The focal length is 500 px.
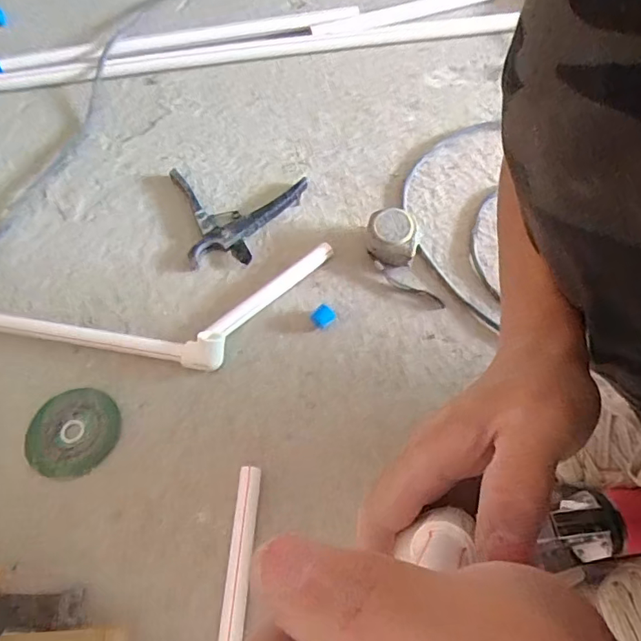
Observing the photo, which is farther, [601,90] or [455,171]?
[455,171]

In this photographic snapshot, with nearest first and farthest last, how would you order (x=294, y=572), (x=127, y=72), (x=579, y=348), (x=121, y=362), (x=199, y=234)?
(x=294, y=572) → (x=579, y=348) → (x=121, y=362) → (x=199, y=234) → (x=127, y=72)

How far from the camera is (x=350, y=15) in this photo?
2.709 feet

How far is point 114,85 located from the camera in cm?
77.1

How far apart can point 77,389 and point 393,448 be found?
1.133ft

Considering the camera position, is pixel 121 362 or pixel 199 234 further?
pixel 199 234

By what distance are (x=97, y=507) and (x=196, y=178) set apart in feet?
1.404

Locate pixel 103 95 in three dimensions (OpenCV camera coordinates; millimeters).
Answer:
(-332, -344, 758)

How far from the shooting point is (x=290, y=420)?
0.525 metres

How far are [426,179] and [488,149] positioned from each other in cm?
10.8

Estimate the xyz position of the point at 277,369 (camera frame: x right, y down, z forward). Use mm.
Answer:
(-48, 55, 552)

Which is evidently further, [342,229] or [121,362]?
[342,229]

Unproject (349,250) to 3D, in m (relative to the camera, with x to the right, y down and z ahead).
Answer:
(0.037, -0.089, 0.630)

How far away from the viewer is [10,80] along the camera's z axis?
0.734m

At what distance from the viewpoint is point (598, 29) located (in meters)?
0.140

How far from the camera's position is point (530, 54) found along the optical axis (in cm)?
16.4

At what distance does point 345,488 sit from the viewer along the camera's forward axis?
1.614 feet

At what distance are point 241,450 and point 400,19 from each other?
0.752m

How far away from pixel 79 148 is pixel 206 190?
8.15 inches

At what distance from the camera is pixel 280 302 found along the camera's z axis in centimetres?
58.8

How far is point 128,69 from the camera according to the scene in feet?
2.532

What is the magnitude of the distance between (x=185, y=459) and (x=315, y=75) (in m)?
0.605

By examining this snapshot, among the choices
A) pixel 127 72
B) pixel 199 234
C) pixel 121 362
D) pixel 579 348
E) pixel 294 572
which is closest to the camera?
pixel 294 572
